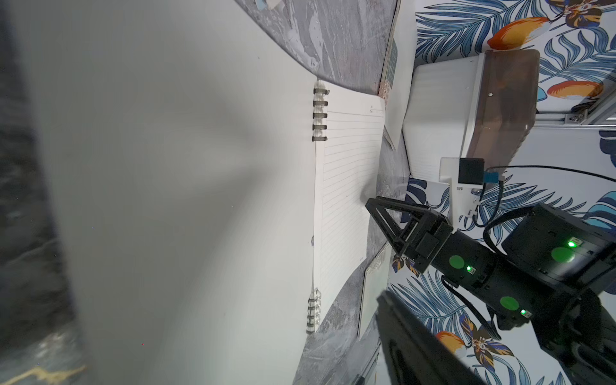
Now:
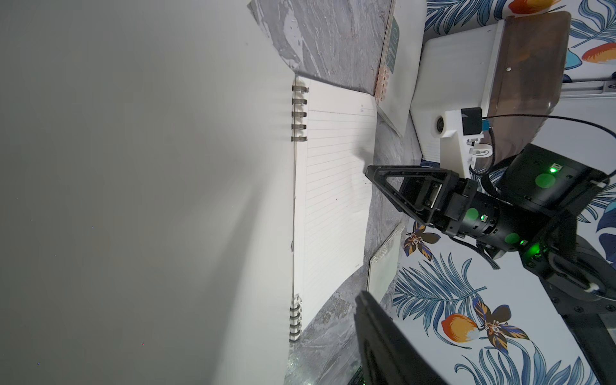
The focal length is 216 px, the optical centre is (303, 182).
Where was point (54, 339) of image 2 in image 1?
[73, 307]
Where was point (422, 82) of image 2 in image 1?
[413, 102]
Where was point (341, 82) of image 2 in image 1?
[350, 88]
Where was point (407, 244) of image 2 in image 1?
[396, 260]
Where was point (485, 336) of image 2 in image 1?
[472, 354]
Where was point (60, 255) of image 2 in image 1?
[93, 210]
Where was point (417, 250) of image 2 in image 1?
[405, 266]
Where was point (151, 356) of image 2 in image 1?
[164, 344]
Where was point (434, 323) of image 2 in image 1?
hidden
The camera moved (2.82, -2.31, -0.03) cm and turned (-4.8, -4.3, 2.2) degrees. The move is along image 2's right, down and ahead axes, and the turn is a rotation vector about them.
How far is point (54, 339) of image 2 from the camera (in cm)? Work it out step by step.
In image 1: (73, 307)
Lens distortion: small, but non-square pixels can throw off triangulation
Estimated depth ≈ 9.5 cm
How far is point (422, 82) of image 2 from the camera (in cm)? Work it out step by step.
In image 1: (413, 102)
Lens distortion: small, but non-square pixels can throw off triangulation
Estimated depth ≈ 46.1 cm
